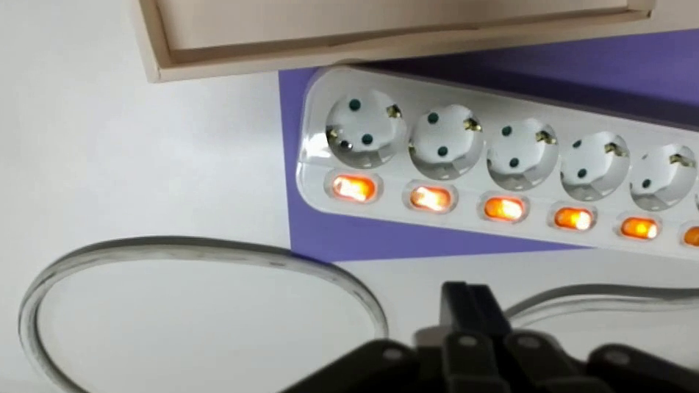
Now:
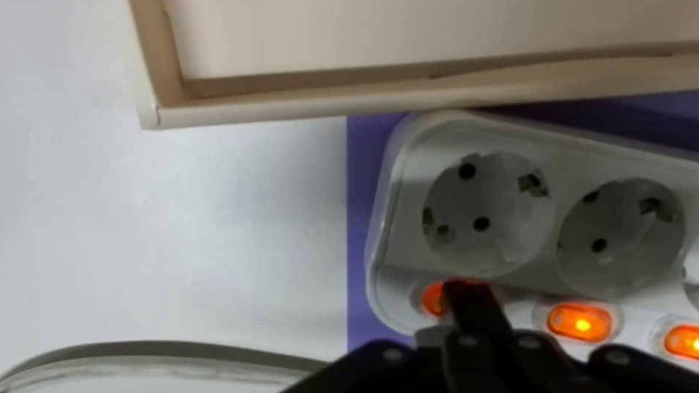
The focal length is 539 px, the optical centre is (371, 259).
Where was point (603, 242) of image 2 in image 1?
[445, 149]
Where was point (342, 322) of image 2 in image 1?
[284, 211]
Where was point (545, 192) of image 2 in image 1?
[402, 116]
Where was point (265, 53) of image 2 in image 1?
[223, 32]
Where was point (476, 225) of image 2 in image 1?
[364, 140]
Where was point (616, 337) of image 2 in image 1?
[454, 208]
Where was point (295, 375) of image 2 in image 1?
[258, 255]
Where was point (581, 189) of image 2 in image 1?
[423, 114]
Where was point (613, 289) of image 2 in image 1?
[448, 176]
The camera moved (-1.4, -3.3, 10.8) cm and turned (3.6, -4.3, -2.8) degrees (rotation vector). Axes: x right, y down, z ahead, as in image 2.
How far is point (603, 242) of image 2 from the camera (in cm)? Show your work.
In image 1: (445, 149)
Lens distortion: small
Without the rotation = (445, 149) rotated by (-3.6, 4.3, 2.8) degrees = (490, 187)
Shift in x = 490 - 603 = -113 px
Pixels from centre = 490 - 371 = 119 px
Depth = (focal length * move right - pixels from centre * move ahead) / shift = (539 * (-1.4) - 119 * 10.8) / (-113) = (-754.6 - 1285.2) / (-113) = -2039.8 / (-113) = 18.1 cm
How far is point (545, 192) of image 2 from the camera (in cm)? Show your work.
In image 1: (402, 116)
Lens distortion: small
Without the rotation = (402, 116) rotated by (-3.6, 4.3, 2.8) degrees = (448, 153)
Shift in x = 448 - 545 = -97 px
Pixels from centre = 448 - 371 = 77 px
Depth = (focal length * move right - pixels from centre * move ahead) / shift = (539 * (-1.4) - 77 * 10.8) / (-97) = (-754.6 - 831.6) / (-97) = -1586.2 / (-97) = 16.4 cm
